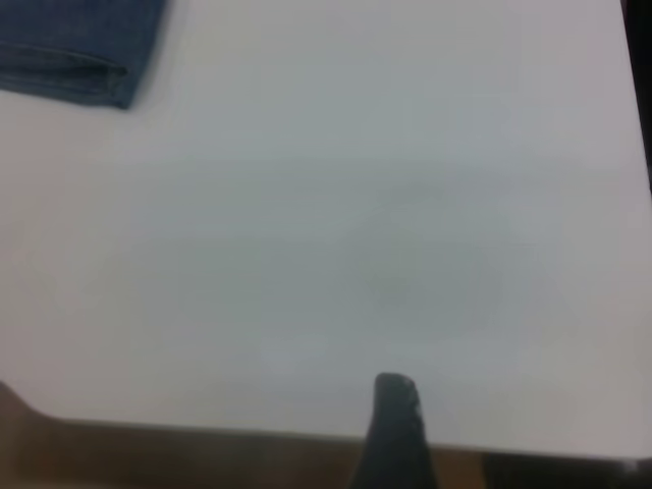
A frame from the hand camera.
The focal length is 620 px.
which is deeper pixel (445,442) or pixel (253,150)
pixel (253,150)
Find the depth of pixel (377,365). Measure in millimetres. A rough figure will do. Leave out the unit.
416
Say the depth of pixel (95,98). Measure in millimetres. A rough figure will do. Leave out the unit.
502
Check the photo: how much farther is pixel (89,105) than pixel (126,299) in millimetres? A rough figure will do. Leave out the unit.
67
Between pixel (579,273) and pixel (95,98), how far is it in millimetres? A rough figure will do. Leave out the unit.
392
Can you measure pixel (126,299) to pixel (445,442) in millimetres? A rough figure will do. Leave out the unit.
239
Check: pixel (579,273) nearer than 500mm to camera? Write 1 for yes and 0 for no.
1
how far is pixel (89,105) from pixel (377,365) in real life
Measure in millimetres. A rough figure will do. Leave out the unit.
315
